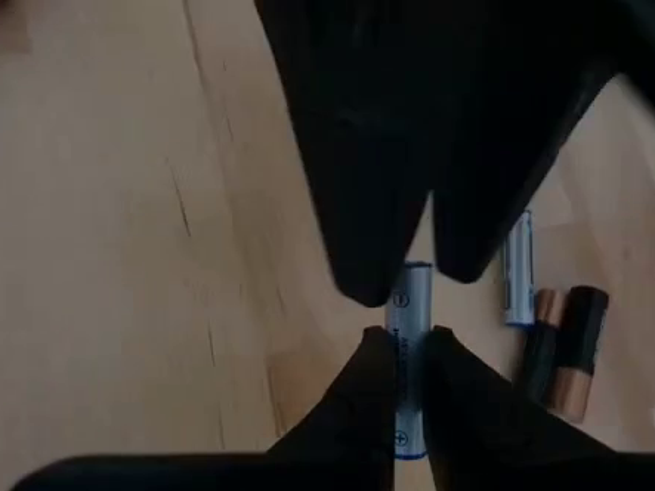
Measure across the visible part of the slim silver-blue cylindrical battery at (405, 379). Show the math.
True size: about 4.0 cm
Edge pixels: (403, 459), (410, 262)
Apparent size = sqrt((410 - 403)^2 + (459 - 262)^2) = 197 px
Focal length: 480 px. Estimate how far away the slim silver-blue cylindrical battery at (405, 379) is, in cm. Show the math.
Distance from the camera = focal length * true size / apparent size = 480 * 4.0 / 197 = 9.7 cm
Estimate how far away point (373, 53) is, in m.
0.07
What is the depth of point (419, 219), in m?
0.09
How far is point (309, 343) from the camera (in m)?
0.15
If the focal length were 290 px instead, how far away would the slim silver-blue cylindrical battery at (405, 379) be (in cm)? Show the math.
Distance from the camera = focal length * true size / apparent size = 290 * 4.0 / 197 = 5.9 cm
